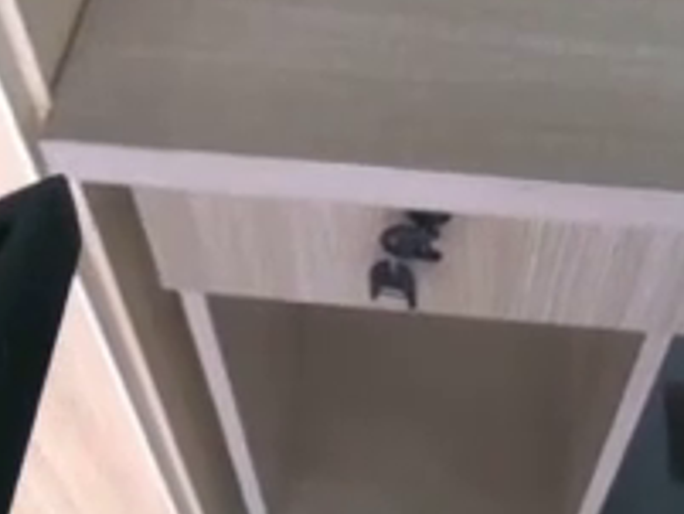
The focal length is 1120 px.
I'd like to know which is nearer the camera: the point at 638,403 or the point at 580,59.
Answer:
the point at 580,59
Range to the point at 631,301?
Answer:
584 millimeters
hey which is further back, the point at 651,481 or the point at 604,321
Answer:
the point at 651,481
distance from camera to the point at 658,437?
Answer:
1175 millimeters
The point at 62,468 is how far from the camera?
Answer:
839 millimeters
